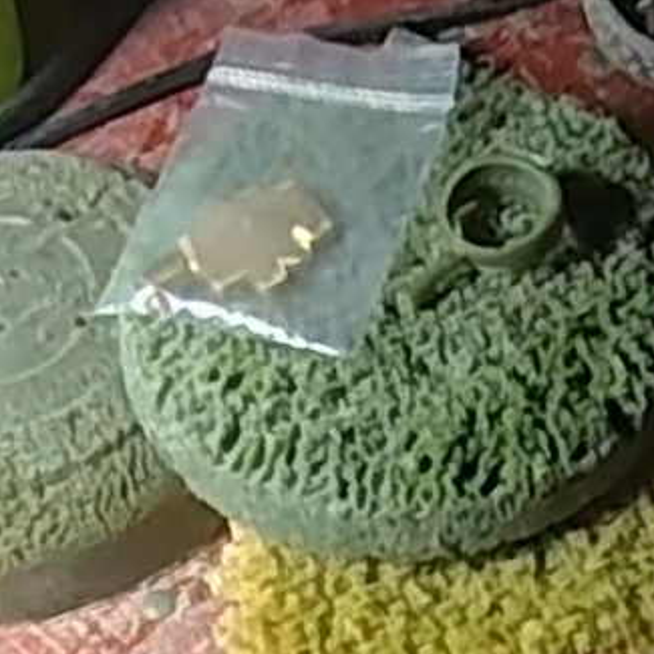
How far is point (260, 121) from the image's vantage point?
0.962 feet

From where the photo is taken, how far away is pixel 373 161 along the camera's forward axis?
0.286 meters

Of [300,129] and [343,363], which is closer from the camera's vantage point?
[343,363]

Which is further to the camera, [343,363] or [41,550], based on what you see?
[41,550]

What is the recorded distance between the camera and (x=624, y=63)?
0.378 m

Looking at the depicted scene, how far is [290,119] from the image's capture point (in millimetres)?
294

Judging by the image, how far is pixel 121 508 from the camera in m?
0.285

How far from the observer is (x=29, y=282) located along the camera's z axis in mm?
306

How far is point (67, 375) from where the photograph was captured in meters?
0.292

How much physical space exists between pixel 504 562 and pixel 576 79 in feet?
0.543

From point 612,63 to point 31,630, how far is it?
0.667ft

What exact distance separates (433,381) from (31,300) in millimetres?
94

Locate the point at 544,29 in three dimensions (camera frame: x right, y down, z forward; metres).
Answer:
(0.056, -0.077, 0.394)

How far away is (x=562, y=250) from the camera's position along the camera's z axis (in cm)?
26.7

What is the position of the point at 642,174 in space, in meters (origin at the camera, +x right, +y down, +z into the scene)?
(0.059, -0.028, 0.279)

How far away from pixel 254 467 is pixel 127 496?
1.69 inches

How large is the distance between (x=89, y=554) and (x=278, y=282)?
6.9 cm

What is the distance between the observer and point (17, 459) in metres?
0.281

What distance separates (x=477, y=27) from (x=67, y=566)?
7.45 inches

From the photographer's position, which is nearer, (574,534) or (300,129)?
(574,534)

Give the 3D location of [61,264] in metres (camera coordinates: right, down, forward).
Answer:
(-0.056, -0.013, 0.309)
